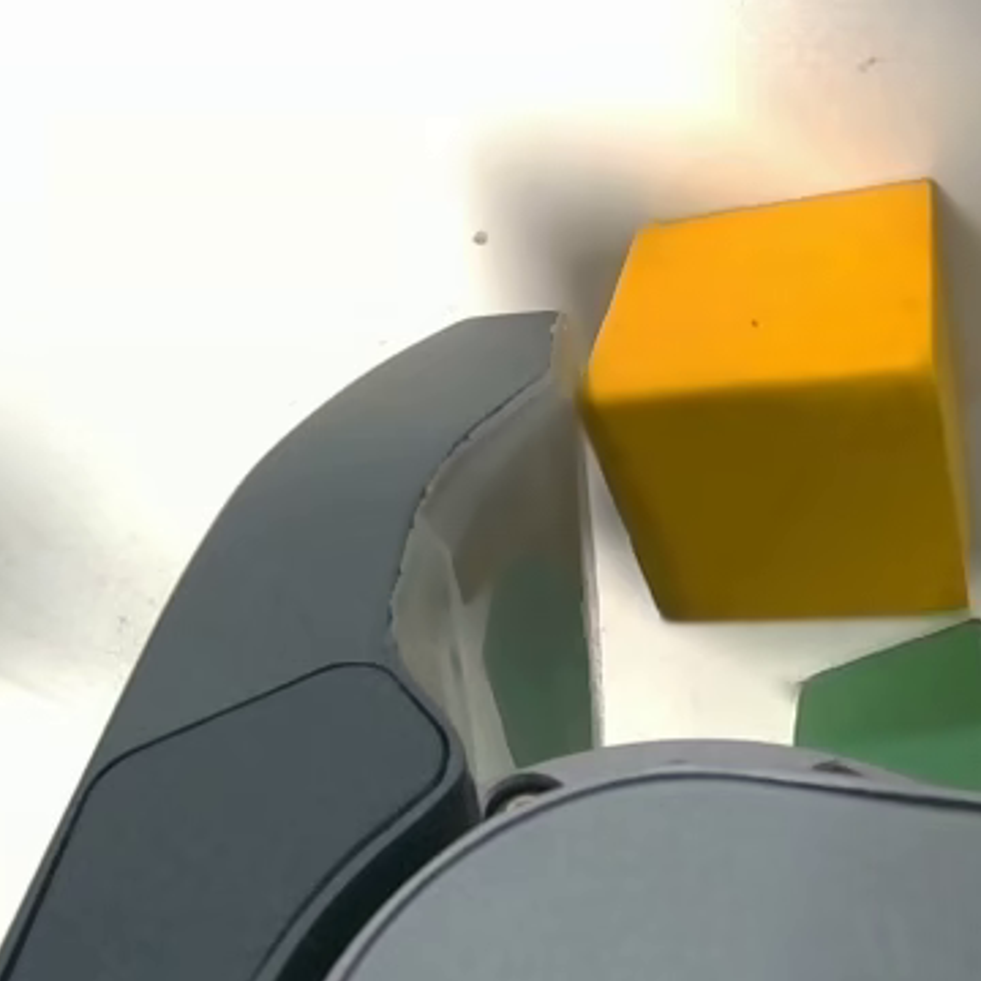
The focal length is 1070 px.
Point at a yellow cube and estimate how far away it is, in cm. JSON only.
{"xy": [786, 407], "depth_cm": 11.1}
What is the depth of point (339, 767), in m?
0.07
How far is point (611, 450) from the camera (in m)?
0.12
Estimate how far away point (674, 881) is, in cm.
5.6
